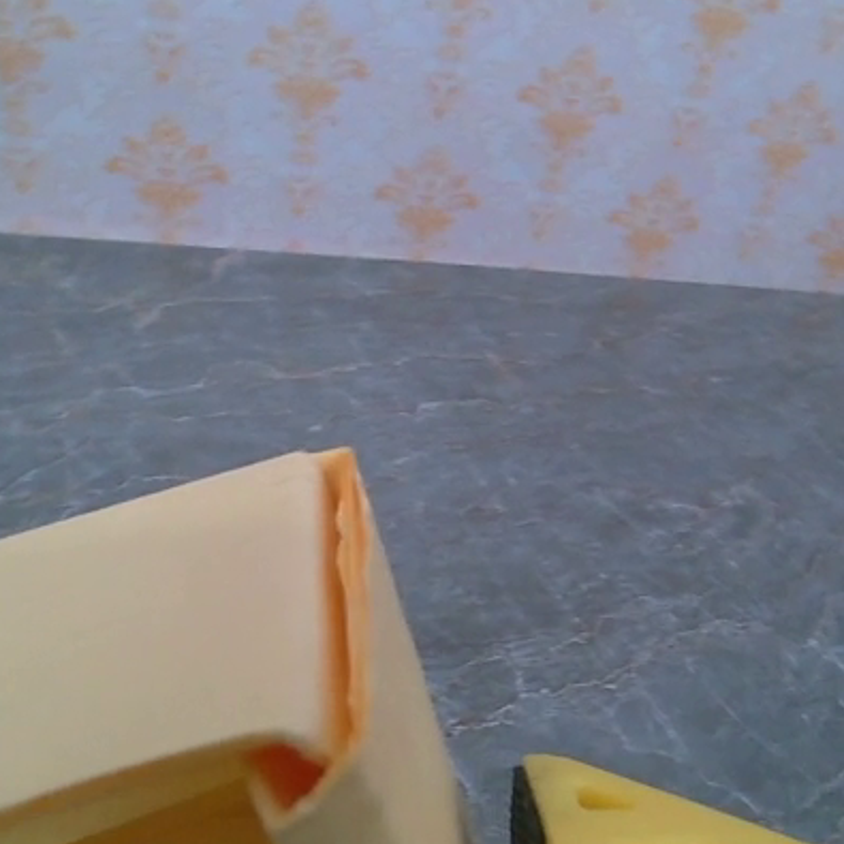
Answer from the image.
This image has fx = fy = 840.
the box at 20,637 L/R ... left
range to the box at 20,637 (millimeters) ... 72
